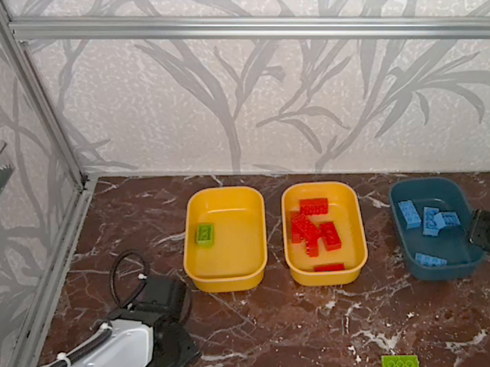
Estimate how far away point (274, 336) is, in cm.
96.2
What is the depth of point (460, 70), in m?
1.057
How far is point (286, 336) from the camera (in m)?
0.963
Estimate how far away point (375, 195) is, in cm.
119.6
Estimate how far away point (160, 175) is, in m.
1.245
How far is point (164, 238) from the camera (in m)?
1.113
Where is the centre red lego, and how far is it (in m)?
(299, 222), 1.072 m
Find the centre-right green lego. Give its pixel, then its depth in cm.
(392, 365), 90.8 cm
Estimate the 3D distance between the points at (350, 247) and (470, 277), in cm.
25.3
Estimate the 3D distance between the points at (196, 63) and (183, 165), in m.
0.294
